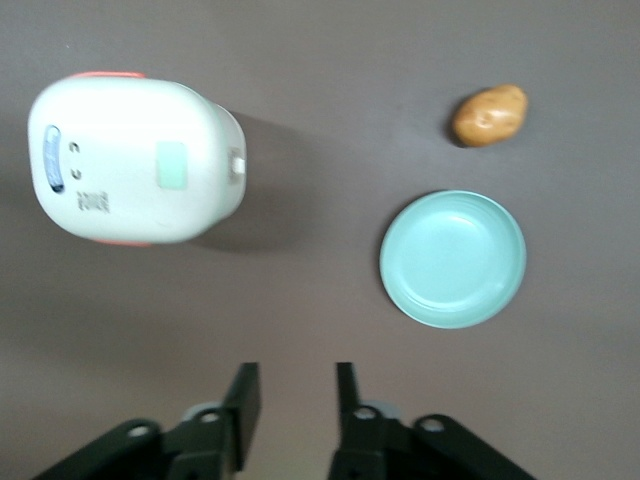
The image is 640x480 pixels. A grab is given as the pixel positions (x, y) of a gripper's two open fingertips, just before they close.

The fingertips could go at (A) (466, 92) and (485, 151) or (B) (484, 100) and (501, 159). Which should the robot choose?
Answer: A

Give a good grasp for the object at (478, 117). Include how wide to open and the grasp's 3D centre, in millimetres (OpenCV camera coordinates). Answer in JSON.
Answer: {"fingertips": [[478, 85], [495, 150]], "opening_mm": 86, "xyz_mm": [211, -159, 499]}

